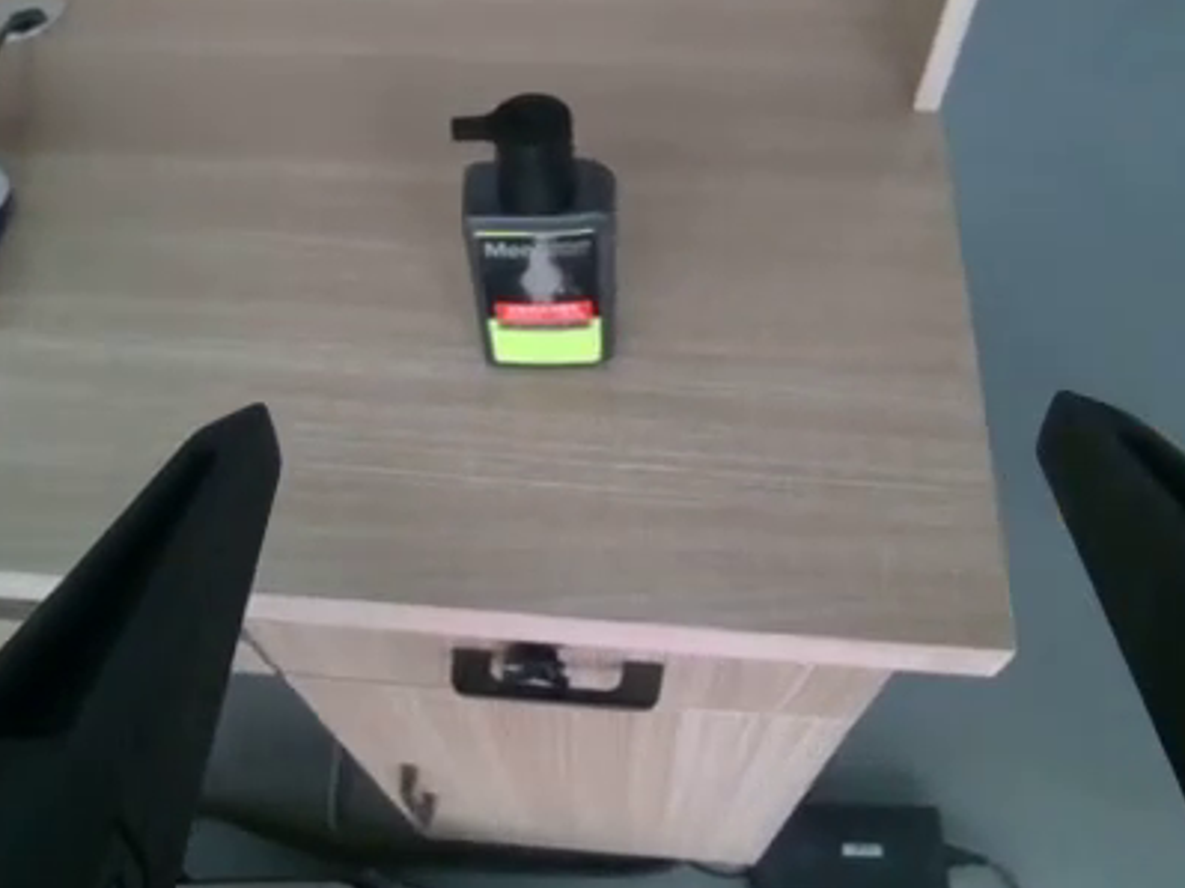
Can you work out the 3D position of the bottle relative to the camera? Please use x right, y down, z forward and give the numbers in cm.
-1.6, -11.9, 39.1
